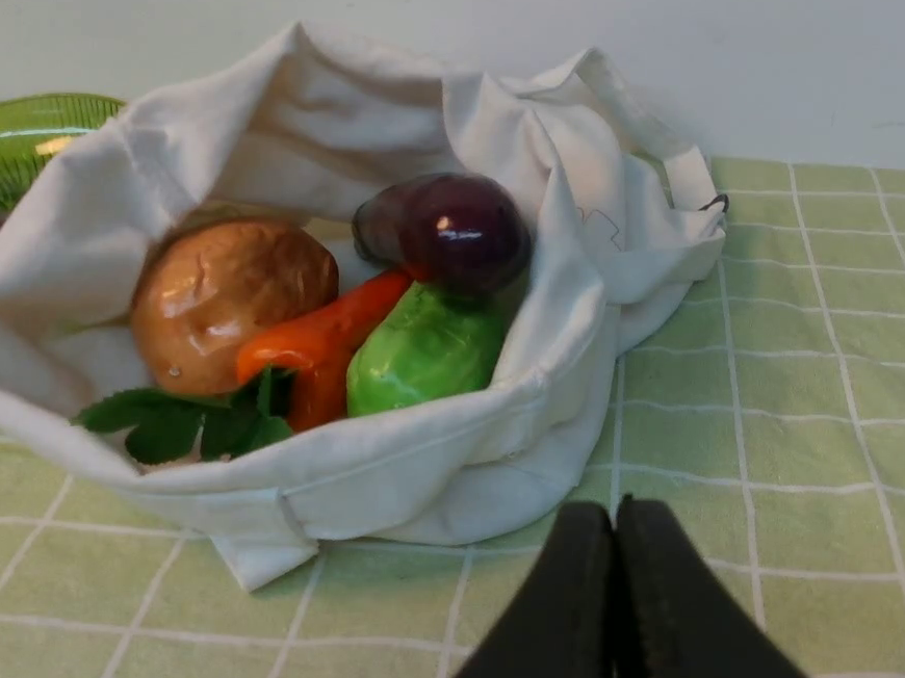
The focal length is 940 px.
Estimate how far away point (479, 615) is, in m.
0.289
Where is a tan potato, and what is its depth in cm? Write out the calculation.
Position in the image: (242, 275)
Edge pixels: (147, 365), (299, 229)
Size in the image = sqrt((299 - 147)**2 + (365 - 229)**2) = 204 px
True size ~ 7.9 cm
Distance from the camera = focal length * true size / size in the image = 940 * 7.9 / 204 = 36.4 cm
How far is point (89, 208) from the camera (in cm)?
31.9
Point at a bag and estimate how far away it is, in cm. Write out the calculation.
Position in the image: (335, 115)
Edge pixels: (111, 120), (599, 434)
Size in the image = sqrt((599 - 111)**2 + (434 - 120)**2) = 580 px
True size ~ 20.1 cm
Distance from the camera = focal length * true size / size in the image = 940 * 20.1 / 580 = 32.6 cm
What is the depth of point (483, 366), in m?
0.333
